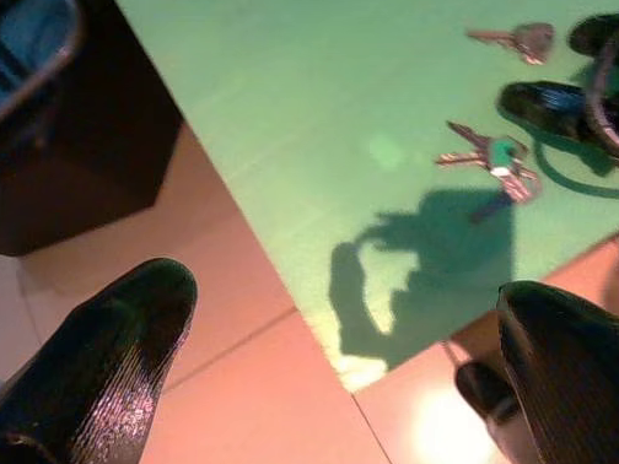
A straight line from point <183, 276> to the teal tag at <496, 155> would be 26 cm long.
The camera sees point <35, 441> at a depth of 6 cm.
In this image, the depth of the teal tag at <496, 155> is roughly 31 cm.
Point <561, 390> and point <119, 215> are 102 cm apart.
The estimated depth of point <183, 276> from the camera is 10 cm.
